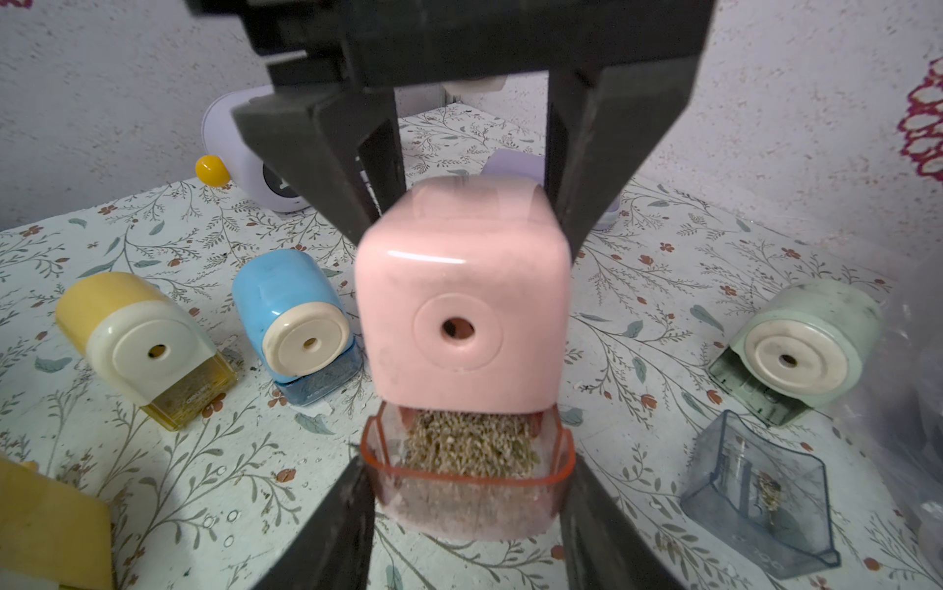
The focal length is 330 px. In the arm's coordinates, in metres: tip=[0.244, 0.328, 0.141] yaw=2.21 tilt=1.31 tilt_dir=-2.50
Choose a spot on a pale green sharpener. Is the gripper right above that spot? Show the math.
Pale green sharpener: at (793, 357)
Where the gripper would land: (469, 477)
Gap right in the picture ≈ 0.200 m
Gap up in the picture ≈ 0.091 m
Picture right, in the arm's axes = (cos(yaw), sin(yaw)) = (cos(2.21), sin(2.21)) = (-0.597, 0.803)
Picture up, in the arm's axes = (-sin(yaw), cos(yaw)) = (-0.803, -0.597)
Move = gap right × picture right + gap up × picture up = 0.200 × (-0.597, 0.803) + 0.091 × (-0.803, -0.597) = (-0.192, 0.106) m
Goal = tip + move = (0.244, 0.328) + (-0.192, 0.106) = (0.052, 0.434) m
Distance to move = √((-0.192)² + 0.106²) = 0.219 m
Lined up (within 0.02 m)? 0.219 ≥ 0.02, so no
